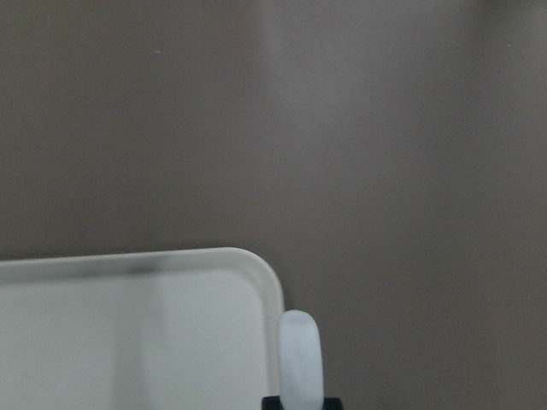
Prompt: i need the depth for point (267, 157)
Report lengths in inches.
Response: ~11.5 inches

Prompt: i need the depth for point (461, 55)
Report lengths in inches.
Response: ~15.0 inches

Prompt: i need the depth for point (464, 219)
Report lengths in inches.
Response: ~12.6 inches

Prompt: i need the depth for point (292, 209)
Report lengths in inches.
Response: ~11.2 inches

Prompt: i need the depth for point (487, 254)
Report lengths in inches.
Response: ~12.5 inches

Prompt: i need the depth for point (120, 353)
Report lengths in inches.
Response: ~8.9 inches

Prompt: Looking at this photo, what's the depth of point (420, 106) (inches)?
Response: ~13.7 inches

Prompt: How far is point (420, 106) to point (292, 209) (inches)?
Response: ~6.3 inches

